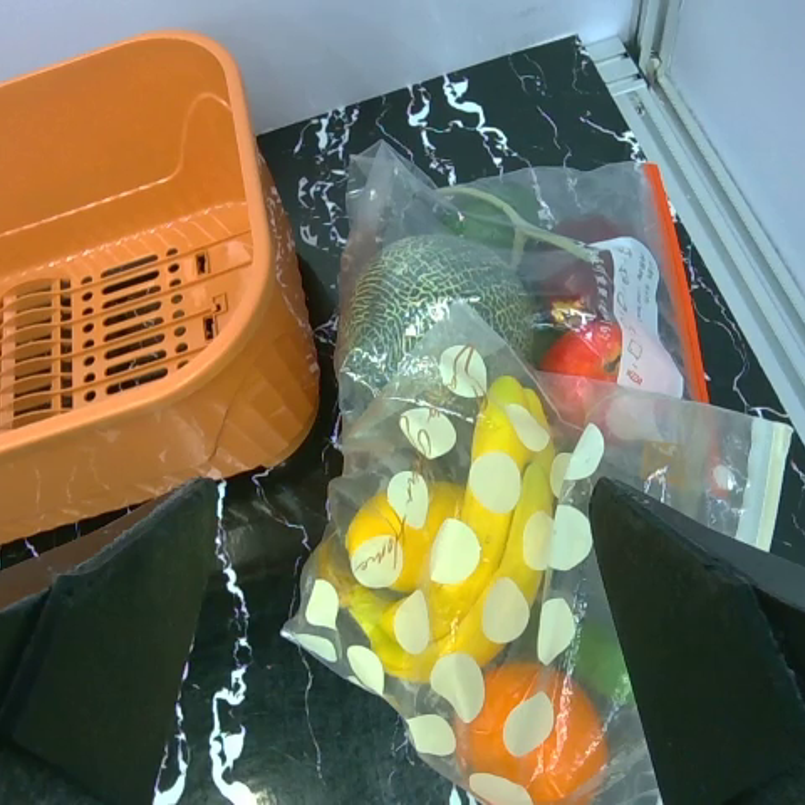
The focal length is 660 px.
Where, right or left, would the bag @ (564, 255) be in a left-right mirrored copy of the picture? Left.
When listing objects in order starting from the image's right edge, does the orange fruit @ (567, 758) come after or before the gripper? Before.
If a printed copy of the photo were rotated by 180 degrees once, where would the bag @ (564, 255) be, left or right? Left.
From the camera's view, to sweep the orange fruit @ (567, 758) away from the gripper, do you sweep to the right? Yes.
